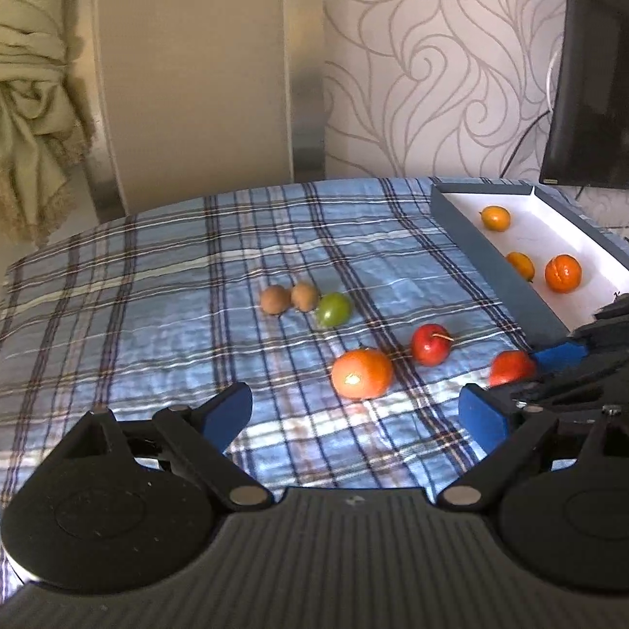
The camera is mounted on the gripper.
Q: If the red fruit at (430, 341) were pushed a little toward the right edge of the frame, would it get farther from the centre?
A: Yes.
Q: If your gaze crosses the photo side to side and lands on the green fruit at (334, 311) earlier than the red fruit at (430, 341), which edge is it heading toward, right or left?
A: Right.
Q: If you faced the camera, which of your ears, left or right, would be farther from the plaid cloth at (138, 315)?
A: Left.
